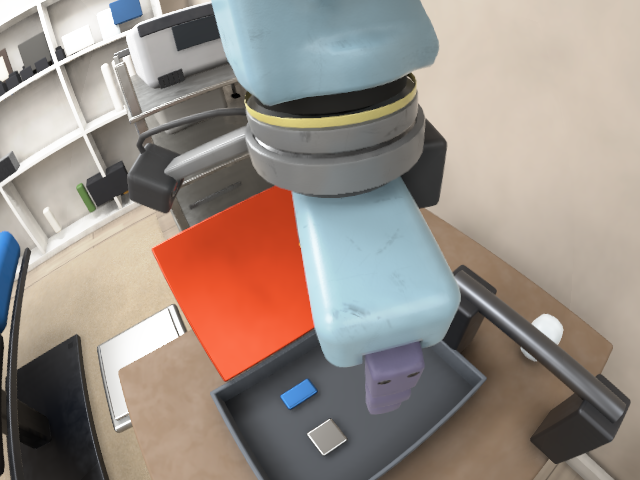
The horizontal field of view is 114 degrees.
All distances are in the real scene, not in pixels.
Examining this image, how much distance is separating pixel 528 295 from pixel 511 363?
0.162 meters

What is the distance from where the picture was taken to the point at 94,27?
164.8 cm

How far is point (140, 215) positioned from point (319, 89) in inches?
107.02

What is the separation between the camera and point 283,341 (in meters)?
0.478

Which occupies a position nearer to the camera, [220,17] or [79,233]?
[220,17]

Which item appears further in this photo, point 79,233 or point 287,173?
point 79,233

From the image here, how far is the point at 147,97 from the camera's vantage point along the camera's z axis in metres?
0.973

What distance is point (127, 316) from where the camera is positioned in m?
1.601

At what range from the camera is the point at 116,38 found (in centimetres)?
165.1

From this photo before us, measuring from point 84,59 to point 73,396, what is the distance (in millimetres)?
2332

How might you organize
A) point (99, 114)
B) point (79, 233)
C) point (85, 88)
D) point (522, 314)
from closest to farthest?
point (522, 314) → point (85, 88) → point (99, 114) → point (79, 233)

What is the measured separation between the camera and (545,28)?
0.443 m

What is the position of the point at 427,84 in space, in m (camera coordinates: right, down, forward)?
(0.302, -0.437, 0.801)

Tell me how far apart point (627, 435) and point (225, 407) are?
1221 mm

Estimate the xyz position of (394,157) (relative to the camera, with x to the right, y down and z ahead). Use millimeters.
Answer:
(24, -26, 98)

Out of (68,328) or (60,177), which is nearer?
(68,328)

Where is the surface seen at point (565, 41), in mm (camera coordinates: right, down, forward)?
(489, -395, 423)

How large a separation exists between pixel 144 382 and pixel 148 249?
174.7 cm

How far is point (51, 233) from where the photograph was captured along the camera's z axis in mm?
2242

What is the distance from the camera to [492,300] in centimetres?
37.0

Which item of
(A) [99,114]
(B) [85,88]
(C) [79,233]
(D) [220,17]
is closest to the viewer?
(D) [220,17]

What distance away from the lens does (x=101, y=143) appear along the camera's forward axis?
86.34 inches

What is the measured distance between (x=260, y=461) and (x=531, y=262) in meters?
0.824
